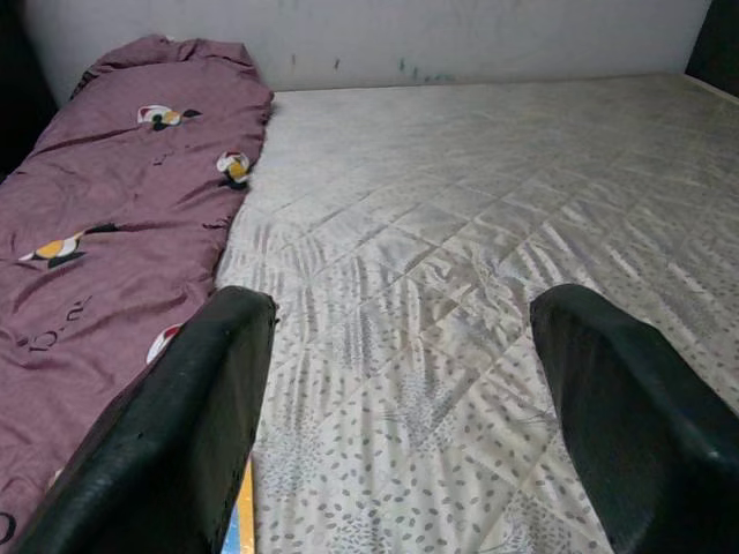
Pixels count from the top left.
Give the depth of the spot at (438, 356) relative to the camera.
0.571 meters
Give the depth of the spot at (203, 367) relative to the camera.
0.067 meters
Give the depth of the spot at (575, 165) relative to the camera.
0.949 meters
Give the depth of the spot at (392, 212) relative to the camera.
0.820 meters
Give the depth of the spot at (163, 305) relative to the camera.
0.608 meters
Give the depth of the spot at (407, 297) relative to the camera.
0.653 meters
